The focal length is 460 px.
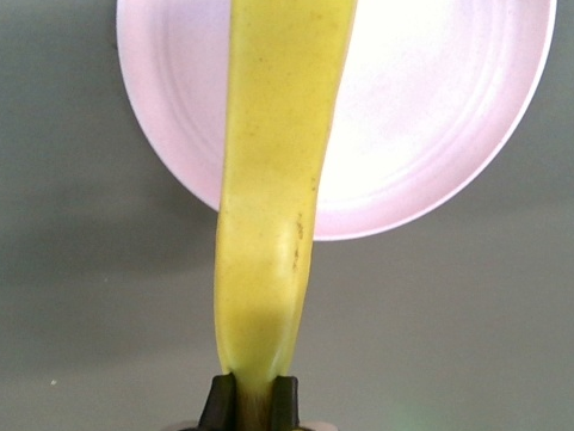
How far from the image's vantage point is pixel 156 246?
292mm

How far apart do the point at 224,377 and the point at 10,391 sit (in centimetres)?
29.3

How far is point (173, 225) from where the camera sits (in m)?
0.285

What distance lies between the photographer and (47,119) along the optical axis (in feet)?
0.813

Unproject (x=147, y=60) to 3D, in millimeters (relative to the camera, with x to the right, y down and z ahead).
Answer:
(-65, -72, 218)

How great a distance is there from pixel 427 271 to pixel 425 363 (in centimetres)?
9.3

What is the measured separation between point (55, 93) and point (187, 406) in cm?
26.1

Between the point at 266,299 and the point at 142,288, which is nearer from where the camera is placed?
the point at 266,299

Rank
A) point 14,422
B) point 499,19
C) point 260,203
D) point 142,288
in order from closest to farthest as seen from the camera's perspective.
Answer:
point 260,203, point 499,19, point 142,288, point 14,422

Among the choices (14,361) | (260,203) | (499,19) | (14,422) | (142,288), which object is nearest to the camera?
(260,203)

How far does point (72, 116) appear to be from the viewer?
24.8 centimetres

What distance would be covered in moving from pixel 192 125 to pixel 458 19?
13.9cm

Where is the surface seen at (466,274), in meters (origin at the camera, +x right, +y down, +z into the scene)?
(0.122, 0.040, 0.313)

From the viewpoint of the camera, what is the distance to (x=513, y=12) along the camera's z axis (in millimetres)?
213

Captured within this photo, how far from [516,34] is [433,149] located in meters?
0.065

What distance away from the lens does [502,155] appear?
269 mm

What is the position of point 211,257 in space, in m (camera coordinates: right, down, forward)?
(-0.049, 0.027, 0.298)

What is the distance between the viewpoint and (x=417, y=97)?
0.788 feet

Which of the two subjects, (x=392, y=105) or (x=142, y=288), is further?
(x=142, y=288)

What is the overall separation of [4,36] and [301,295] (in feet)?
0.645

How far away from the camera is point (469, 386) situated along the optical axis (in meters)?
0.375

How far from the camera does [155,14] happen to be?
8.29 inches

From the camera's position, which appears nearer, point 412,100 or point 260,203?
point 260,203
